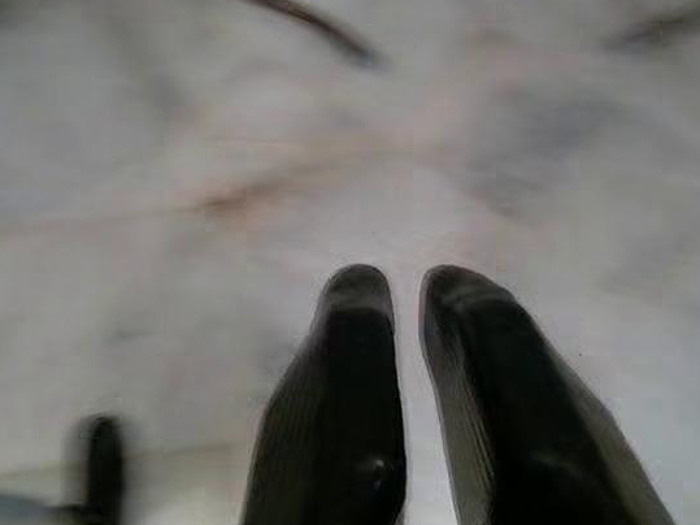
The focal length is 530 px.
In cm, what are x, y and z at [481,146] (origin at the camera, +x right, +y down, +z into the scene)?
(19.8, -17.6, 79.1)

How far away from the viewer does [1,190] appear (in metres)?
0.786

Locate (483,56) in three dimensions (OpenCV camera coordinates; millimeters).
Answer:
(209, -322, 813)

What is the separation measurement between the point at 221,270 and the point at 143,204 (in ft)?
0.527

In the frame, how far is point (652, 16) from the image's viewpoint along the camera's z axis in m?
0.830

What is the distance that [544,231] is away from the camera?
783mm

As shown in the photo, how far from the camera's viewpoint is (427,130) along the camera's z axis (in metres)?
0.792

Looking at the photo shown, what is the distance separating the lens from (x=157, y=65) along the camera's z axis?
812 millimetres

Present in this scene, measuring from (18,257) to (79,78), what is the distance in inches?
11.82

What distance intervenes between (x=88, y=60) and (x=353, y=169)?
0.471 m

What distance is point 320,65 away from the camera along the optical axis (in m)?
0.809

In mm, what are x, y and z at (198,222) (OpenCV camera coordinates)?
(-227, -59, 767)

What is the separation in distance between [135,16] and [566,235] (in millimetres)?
770

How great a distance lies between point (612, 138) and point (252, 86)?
55.9cm

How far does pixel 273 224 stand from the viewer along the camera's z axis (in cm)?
76.6

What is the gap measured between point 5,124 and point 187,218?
347 millimetres

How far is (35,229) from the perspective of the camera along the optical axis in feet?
2.545

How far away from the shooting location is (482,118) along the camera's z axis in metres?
0.796
